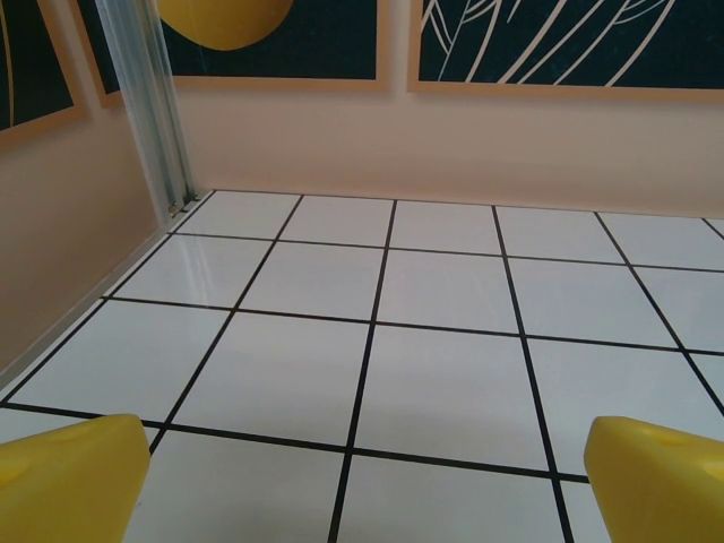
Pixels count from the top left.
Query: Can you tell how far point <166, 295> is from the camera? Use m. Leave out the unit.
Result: 0.336
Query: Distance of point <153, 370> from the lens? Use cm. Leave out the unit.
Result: 27.3
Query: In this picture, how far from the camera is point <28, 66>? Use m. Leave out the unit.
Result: 0.339
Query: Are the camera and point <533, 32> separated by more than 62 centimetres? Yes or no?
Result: no
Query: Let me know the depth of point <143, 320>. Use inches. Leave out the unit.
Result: 12.3
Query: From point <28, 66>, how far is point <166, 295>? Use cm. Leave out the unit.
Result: 20.6
